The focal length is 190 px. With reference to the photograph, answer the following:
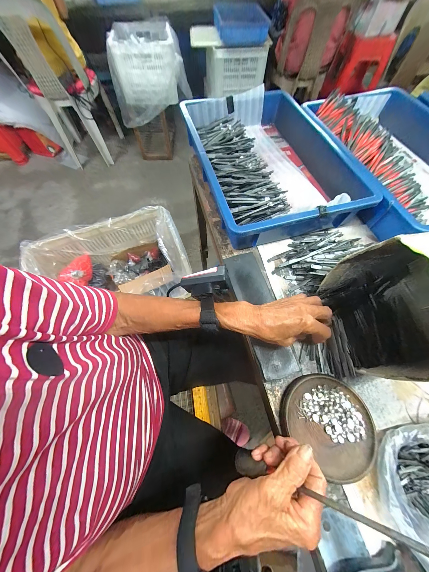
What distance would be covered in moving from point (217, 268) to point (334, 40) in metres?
1.73

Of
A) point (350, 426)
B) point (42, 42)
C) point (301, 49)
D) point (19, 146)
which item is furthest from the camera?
point (19, 146)

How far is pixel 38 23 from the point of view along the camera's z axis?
2.653 feet

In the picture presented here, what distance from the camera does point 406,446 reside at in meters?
0.23

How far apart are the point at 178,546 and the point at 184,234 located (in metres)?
1.18

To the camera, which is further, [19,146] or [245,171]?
[19,146]

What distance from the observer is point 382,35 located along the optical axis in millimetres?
1170

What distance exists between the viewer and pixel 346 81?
1.41m

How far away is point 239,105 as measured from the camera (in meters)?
0.48

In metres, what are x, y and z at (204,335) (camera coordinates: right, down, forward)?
(-0.019, 0.099, 0.374)

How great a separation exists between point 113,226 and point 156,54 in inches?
32.91

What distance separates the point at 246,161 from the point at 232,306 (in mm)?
306

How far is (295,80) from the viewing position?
1.22m

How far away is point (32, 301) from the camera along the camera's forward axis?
17.0cm

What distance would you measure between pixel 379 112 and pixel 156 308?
2.533ft

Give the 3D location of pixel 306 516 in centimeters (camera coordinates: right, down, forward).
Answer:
(8.3, 20.8, 16.9)

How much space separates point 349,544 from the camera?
0.20m

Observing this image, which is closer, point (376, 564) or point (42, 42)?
point (376, 564)

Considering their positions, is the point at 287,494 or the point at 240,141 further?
the point at 240,141

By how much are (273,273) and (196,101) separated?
1.508 ft

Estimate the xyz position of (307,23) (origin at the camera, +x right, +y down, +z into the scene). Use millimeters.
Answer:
(502, -1411, 1007)

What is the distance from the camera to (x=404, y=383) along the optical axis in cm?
27.5

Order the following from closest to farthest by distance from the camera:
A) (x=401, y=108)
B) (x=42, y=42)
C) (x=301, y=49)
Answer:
(x=401, y=108) < (x=42, y=42) < (x=301, y=49)
